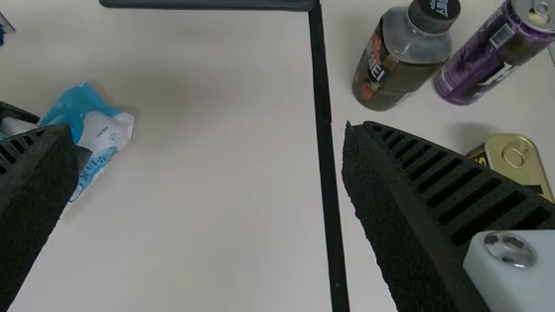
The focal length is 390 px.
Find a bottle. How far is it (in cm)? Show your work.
Location: (408, 47)
Edge pixels: (380, 21), (433, 74)
Apparent span = √((433 - 380)² + (74 - 21)²) = 75 px
Real span ≈ 7.5 cm
Depth = focal length · real span / apparent span = 390 · 7.5 / 75 = 39.0 cm
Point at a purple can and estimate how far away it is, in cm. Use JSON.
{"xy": [520, 29], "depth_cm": 36.2}
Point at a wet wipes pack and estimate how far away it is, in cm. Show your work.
Location: (101, 128)
Edge pixels: (48, 112), (106, 164)
Apparent span = √((106 - 48)² + (164 - 112)²) = 78 px
Real span ≈ 8.3 cm
Depth = focal length · real span / apparent span = 390 · 8.3 / 78 = 41.5 cm
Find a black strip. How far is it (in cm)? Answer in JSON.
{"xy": [335, 287], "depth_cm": 39.7}
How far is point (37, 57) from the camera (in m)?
0.509
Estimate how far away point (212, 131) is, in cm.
46.8
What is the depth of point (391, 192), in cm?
8.2
